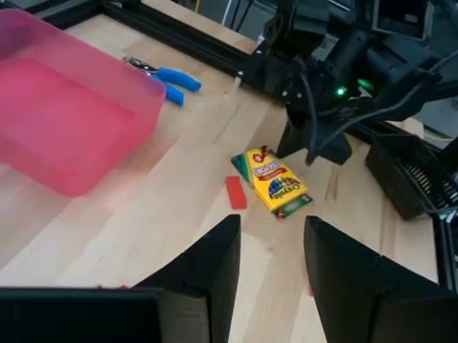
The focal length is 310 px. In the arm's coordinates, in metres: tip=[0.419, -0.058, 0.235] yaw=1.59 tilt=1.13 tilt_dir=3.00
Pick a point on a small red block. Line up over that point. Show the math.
Small red block: pixel (238, 200)
Where the gripper would land: below the image
Error right in the image ≈ 0.060 m
Error up in the image ≈ 0.198 m
Image right, in the arm's axes = (cos(yaw), sin(yaw)) = (cos(1.59), sin(1.59)) = (-0.019, 1.000)
Image up, in the arm's axes = (-sin(yaw), cos(yaw)) = (-1.000, -0.019)
Move = error right · image right + error up · image up = 0.060 · (-0.019, 1.000) + 0.198 · (-1.000, -0.019) = (-0.199, 0.056) m
Target = tip + move = (0.419, -0.058) + (-0.199, 0.056) = (0.220, -0.002) m
Length of the move = √((-0.199)² + 0.056²) = 0.207 m
Lined up before moving (within 0.02 m)? 0.207 ≥ 0.02, so no
